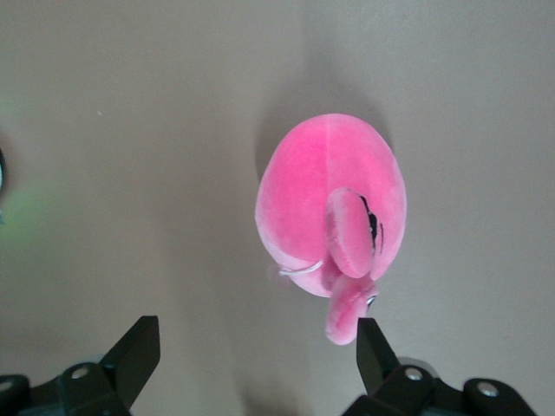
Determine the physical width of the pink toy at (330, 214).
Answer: About 0.142 meters
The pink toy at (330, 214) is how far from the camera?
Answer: About 0.228 meters
